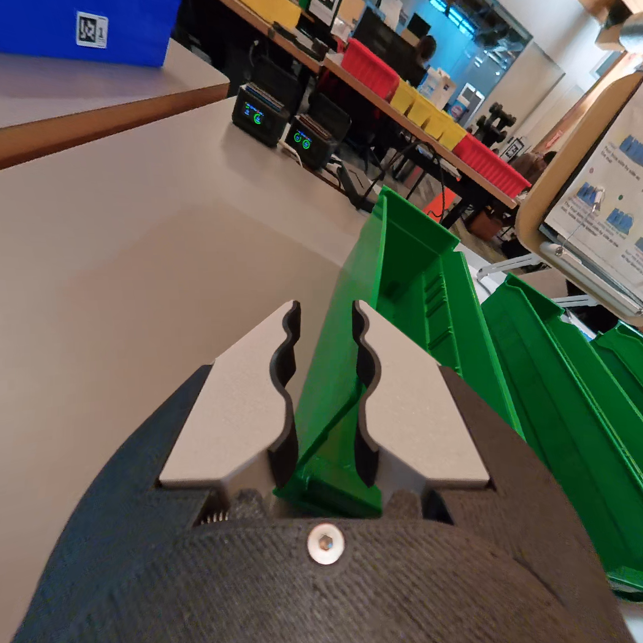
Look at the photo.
What distance is the spot at pixel (199,26) from the camera at (centimeters)?
155.5
Which of the spot at pixel (30,506) and the blue tub at (45,13) is at the greater distance from the camera?
blue tub at (45,13)
Work out how far the black-and-white sticker at (91,29) is from the camera's viewpoint. In centimeters, please.
36.1
Which is nearer to the camera, would you say: the spot at pixel (323,374) or the spot at pixel (14,146)?
spot at pixel (323,374)
Is the spot at pixel (82,386) further away from the camera than the spot at pixel (304,360)? (yes/no)
no
Can you tell how far the spot at pixel (142,280) is from the camera (centimeters)?
22.7
I'd like to know the distance between the black-and-white sticker at (91,29) and the blue tub at (45,13). In centimeters, please.
5.5
